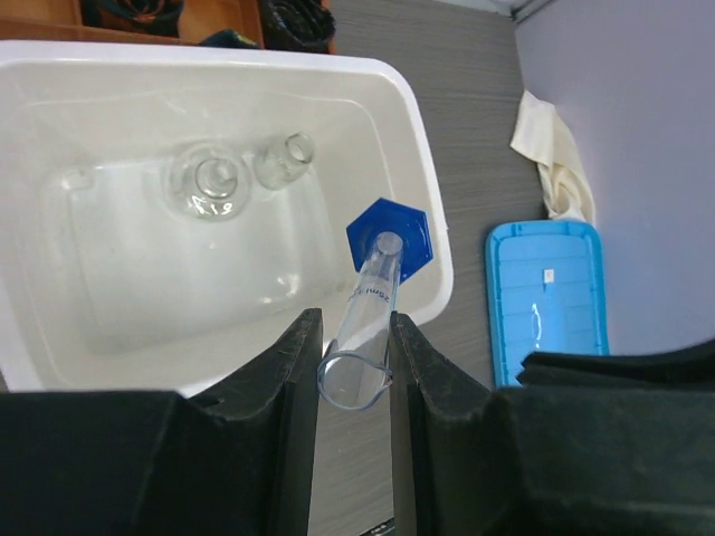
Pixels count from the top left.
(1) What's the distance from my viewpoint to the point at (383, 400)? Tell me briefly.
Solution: That's 0.557m.
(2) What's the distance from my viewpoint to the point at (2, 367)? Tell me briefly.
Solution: That's 0.231m.
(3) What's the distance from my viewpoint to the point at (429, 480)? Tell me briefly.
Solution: That's 0.062m.
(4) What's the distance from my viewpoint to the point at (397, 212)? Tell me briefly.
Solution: That's 0.270m.
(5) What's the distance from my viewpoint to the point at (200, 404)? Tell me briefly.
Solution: That's 0.072m.
